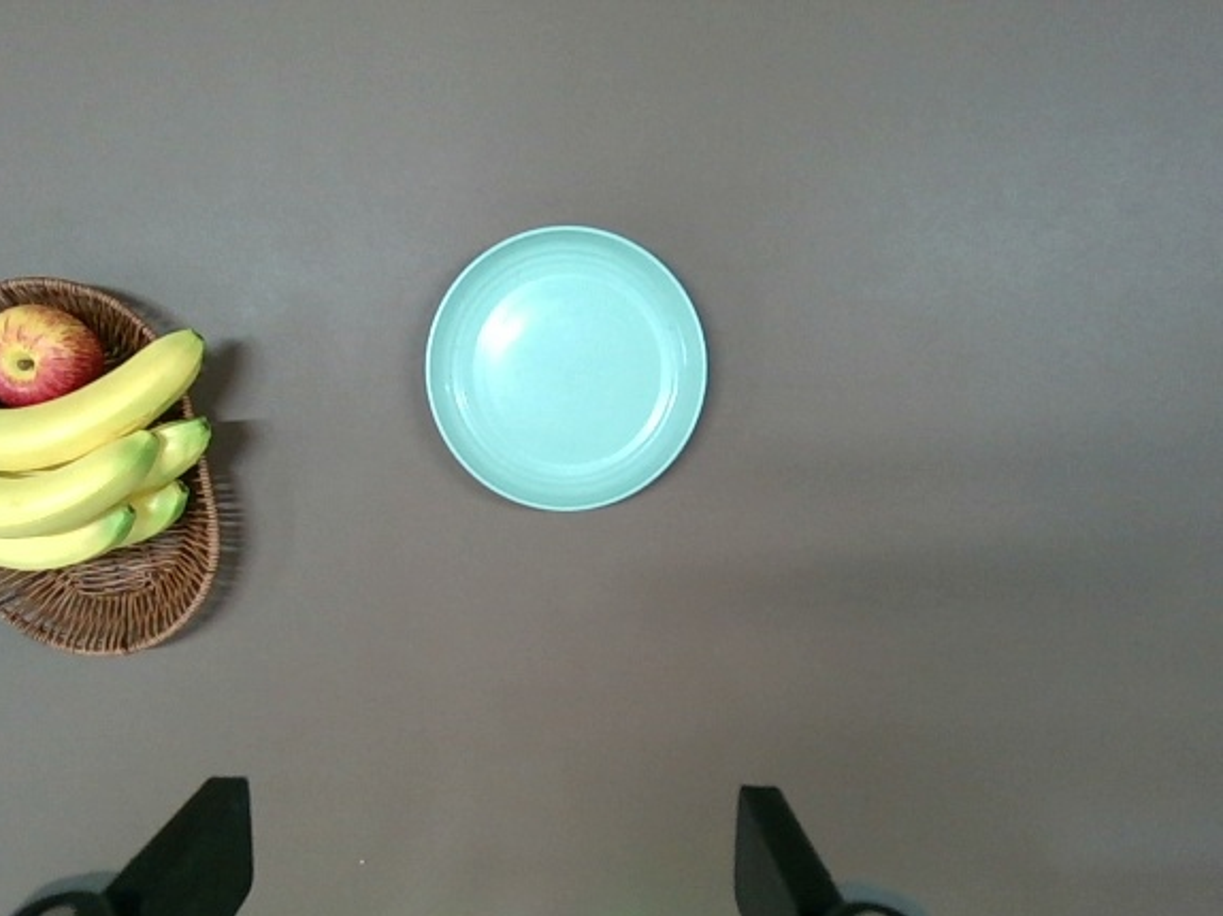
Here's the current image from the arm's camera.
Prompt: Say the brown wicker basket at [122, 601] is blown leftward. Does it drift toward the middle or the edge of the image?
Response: the edge

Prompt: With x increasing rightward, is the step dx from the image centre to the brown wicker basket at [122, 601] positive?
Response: no

